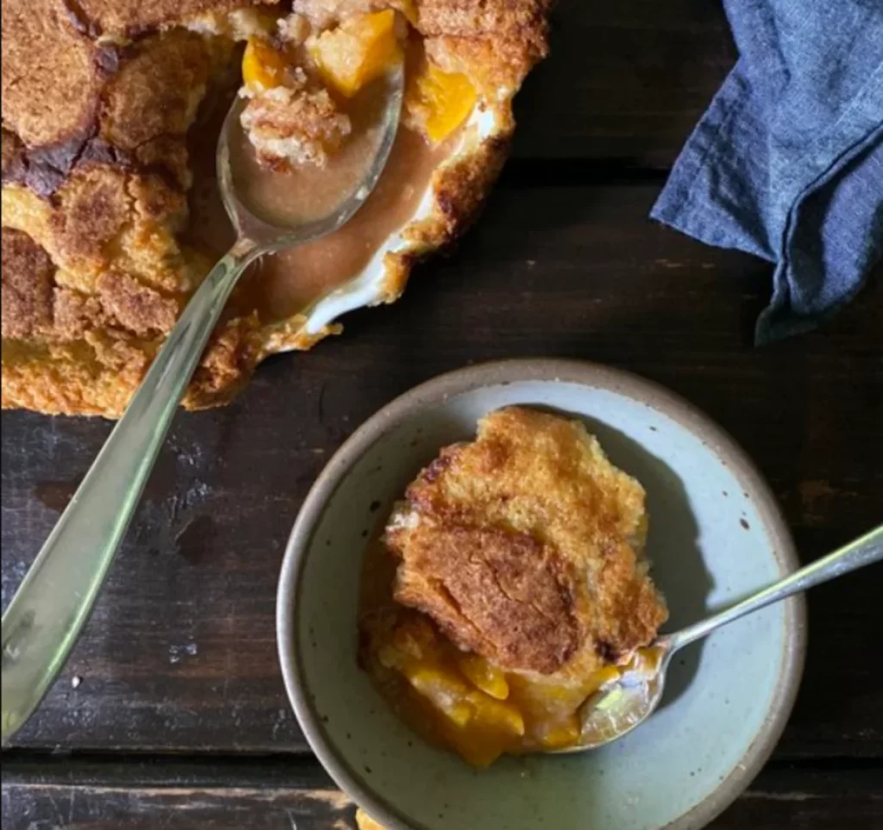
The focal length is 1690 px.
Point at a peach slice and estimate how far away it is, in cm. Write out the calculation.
Location: (357, 51)
Edges: (322, 75), (396, 25)
Span in the image = sqrt((396 - 322)**2 + (75 - 25)**2) = 89 px
Physical span ~ 2.6 cm
Depth = focal length * physical span / span in the image = 1690 * 2.6 / 89 = 49.4 cm
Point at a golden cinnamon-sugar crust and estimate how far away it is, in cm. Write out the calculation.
Location: (528, 547)
Edges: (438, 458), (631, 653)
Span in the image = sqrt((631 - 438)**2 + (653 - 458)**2) = 274 px
Physical span ~ 7.9 cm
Depth = focal length * physical span / span in the image = 1690 * 7.9 / 274 = 48.7 cm
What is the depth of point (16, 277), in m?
0.478
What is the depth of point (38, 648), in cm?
45.2
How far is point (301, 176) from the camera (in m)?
0.499
